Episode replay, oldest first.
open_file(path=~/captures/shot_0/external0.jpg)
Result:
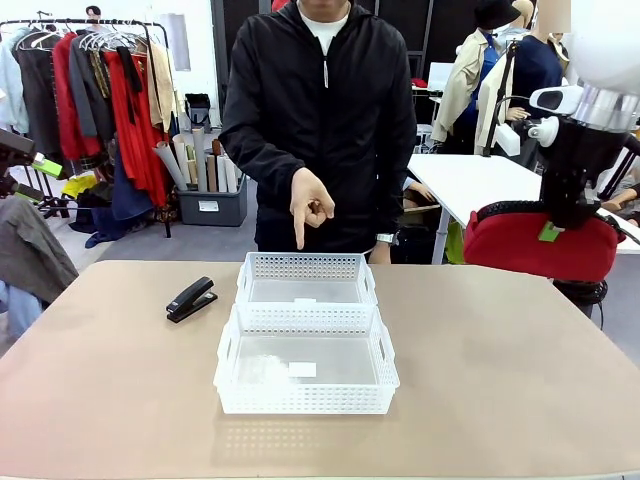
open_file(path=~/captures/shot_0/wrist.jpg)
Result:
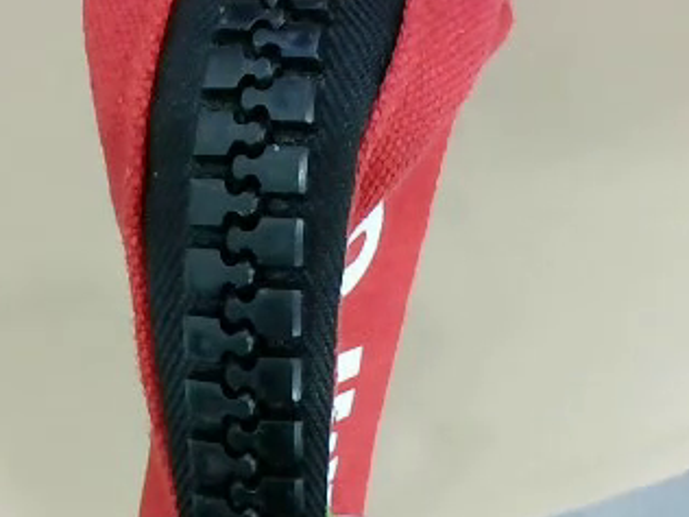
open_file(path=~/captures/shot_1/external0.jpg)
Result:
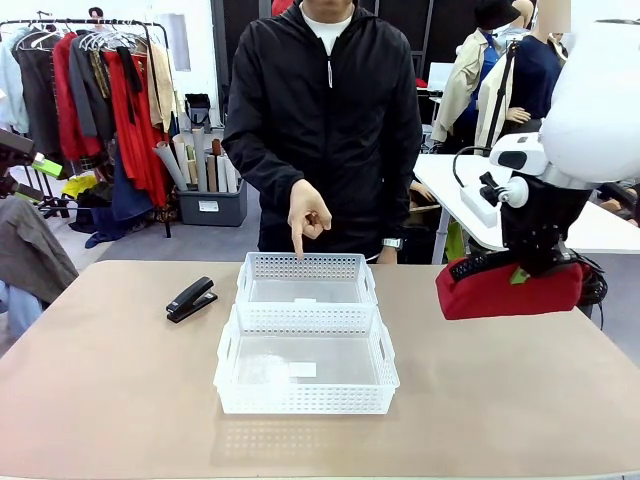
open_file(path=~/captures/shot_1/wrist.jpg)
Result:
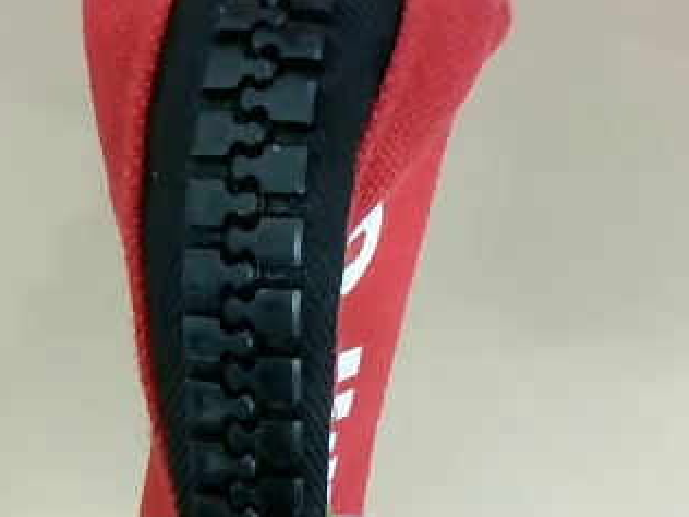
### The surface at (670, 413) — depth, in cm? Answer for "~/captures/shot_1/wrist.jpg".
about 50.6cm

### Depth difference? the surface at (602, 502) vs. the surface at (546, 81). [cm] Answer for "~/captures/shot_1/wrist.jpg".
about 13.9cm

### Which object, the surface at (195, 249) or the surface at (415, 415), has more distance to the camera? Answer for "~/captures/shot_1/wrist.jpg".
the surface at (415, 415)

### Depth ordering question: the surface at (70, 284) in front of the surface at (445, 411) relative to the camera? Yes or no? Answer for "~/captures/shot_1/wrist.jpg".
yes

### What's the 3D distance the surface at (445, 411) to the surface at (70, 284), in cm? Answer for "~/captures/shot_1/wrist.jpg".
about 22.2cm

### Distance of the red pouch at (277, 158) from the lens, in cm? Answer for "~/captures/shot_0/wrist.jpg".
about 7.9cm

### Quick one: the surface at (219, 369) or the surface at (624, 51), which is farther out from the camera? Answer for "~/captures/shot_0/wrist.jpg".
the surface at (624, 51)

